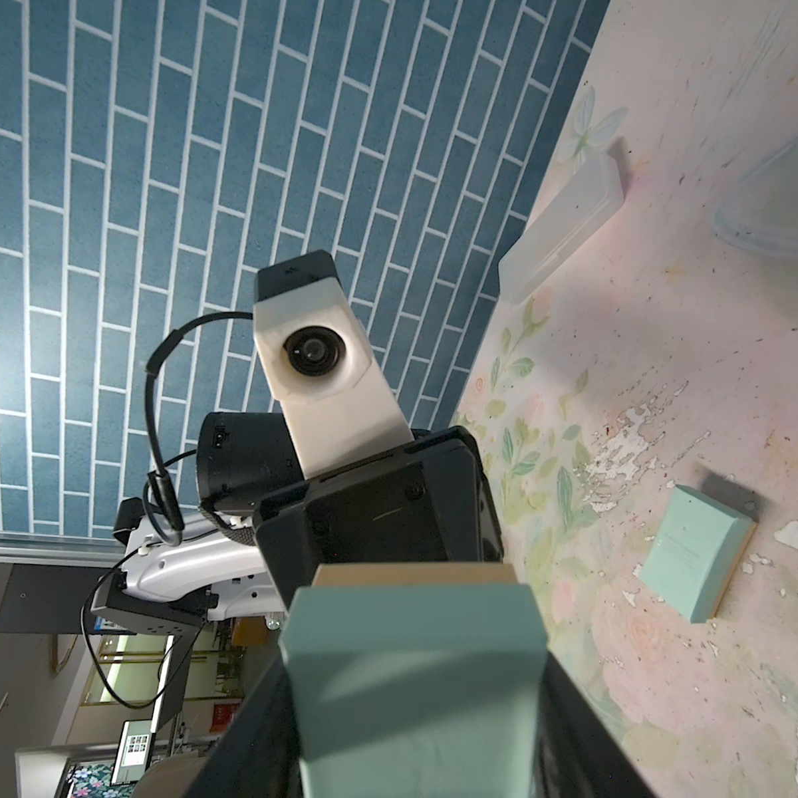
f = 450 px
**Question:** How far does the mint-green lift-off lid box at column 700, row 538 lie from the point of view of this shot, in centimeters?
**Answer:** 32.1 centimeters.

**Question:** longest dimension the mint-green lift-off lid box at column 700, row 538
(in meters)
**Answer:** 0.080 meters.

